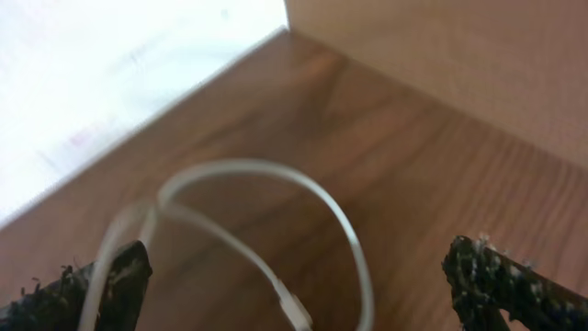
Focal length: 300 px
Q1. Tell me if the spot at pixel column 259, row 173 is beyond 0.44 m from the camera. Write 1 for yes and 0 for no.
A1. 0

Q2. Tell me if the spot at pixel column 383, row 90 is beyond 0.33 m from the camera. Write 1 for yes and 0 for no.
A2. 0

Q3. Tell me if the spot at pixel column 63, row 256 is beyond 0.4 m from the camera. Write 1 for yes and 0 for no.
A3. 0

Q4. Tell me if the spot at pixel column 42, row 230 is beyond 0.31 m from the camera. Write 1 for yes and 0 for no.
A4. 0

Q5. Tell me if the spot at pixel column 269, row 222 is beyond 0.07 m from the camera. Write 1 for yes and 0 for no.
A5. 1

Q6. Tell me if the spot at pixel column 514, row 181 is beyond 0.3 m from the camera. Write 1 for yes and 0 for no.
A6. 0

Q7. i need the depth for the spot at pixel column 190, row 169
Use a full sentence.
A7. The camera is 0.19 m from the spot at pixel column 190, row 169.

